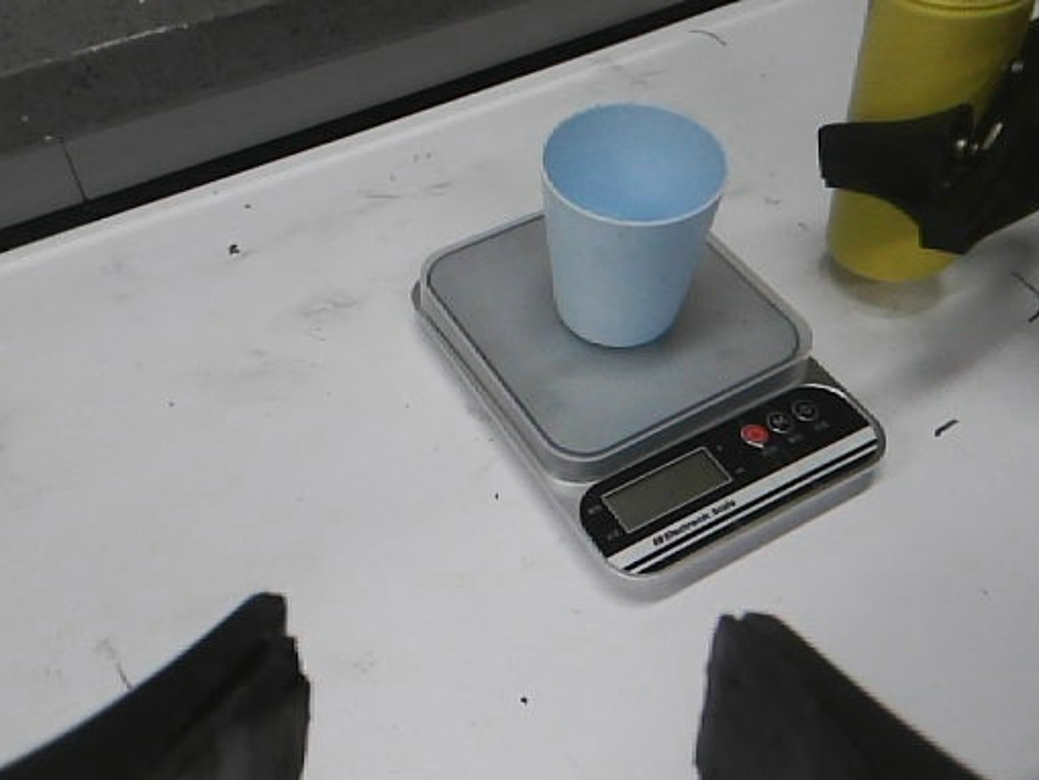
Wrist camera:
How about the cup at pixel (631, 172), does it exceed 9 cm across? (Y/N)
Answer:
N
